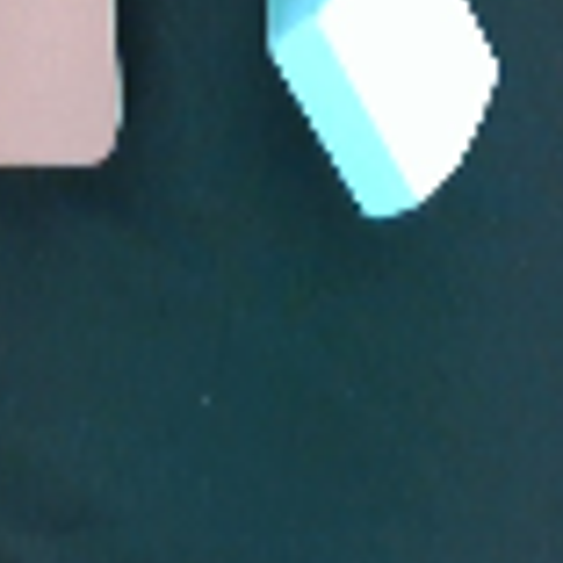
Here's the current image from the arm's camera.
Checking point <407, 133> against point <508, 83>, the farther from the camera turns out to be point <508, 83>.
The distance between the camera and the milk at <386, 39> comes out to 24.9 centimeters.
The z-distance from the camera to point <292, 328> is 32.9 centimeters.
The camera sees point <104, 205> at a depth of 31.3 centimeters.
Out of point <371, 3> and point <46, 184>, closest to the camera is point <371, 3>.
